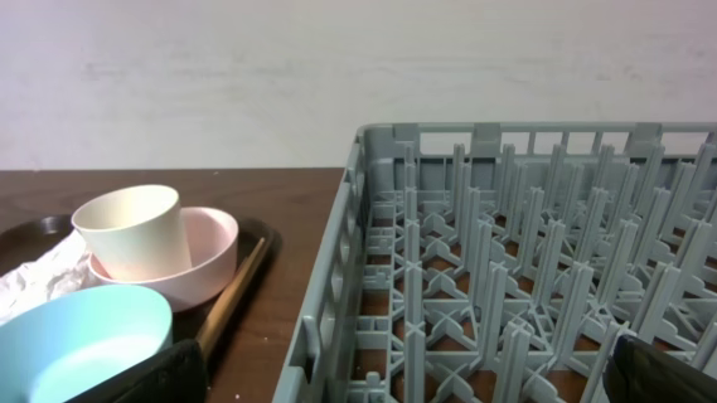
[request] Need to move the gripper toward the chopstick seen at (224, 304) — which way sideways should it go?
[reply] left
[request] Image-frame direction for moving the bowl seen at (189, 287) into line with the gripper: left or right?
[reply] right
